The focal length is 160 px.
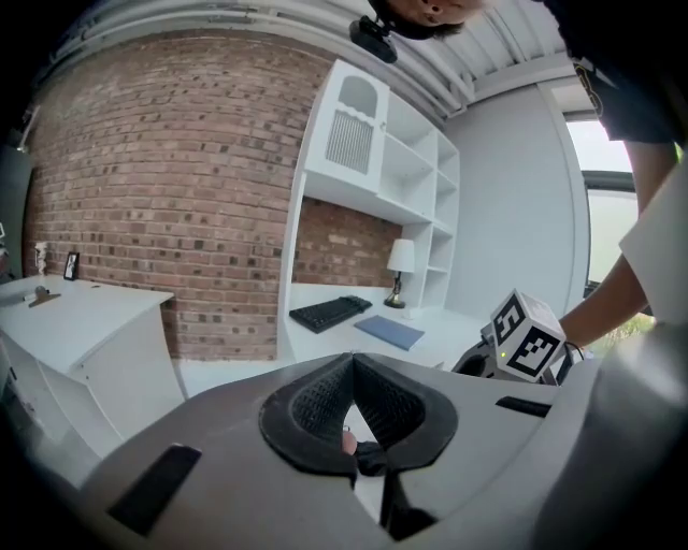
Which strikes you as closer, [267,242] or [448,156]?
[267,242]

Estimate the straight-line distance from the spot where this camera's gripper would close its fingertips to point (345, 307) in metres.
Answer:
0.579

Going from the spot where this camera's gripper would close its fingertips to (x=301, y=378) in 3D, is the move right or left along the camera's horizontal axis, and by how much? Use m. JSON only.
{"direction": "left", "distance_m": 0.031}

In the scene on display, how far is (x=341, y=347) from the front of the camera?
41.5 centimetres

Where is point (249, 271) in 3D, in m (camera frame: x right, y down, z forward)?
(-0.480, -0.013, 0.720)

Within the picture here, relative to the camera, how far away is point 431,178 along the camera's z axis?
80.5cm

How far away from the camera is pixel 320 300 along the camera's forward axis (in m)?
0.819

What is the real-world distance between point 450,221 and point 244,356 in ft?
4.990

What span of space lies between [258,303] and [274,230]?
1.241 ft

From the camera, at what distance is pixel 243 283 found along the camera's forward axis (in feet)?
2.336

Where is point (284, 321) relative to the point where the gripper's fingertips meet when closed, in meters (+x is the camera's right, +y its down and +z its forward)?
(-0.223, 0.107, 0.401)

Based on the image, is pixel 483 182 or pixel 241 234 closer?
pixel 241 234

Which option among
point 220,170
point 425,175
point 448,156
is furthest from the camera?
point 448,156

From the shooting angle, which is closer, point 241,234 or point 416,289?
point 241,234

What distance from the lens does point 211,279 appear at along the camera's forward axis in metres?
0.635

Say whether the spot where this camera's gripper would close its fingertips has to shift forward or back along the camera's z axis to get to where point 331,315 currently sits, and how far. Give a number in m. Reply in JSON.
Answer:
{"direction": "forward", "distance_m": 0.464}

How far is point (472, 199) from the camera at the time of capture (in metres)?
1.025

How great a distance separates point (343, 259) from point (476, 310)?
1001 mm

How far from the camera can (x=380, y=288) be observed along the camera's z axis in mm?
1003

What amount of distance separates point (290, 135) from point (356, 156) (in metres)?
0.457

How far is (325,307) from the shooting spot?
2.040ft

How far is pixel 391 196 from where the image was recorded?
37.51 inches

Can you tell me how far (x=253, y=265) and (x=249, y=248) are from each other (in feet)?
0.278

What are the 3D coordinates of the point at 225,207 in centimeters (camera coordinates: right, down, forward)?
(-57.1, -30.7, 61.6)

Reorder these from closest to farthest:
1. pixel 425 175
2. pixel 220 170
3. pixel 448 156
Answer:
pixel 220 170 < pixel 425 175 < pixel 448 156

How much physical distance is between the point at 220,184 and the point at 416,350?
1.034 meters

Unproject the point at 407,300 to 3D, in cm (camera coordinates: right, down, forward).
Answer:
(35.1, 15.7, 92.6)
